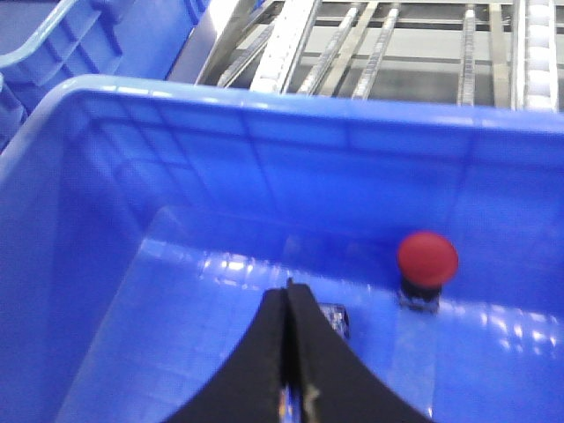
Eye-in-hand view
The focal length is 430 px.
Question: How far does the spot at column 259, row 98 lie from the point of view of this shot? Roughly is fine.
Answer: 273mm.

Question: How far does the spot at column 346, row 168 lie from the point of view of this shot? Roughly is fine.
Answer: 297mm.

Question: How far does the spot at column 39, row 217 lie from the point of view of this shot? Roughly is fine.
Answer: 304mm.

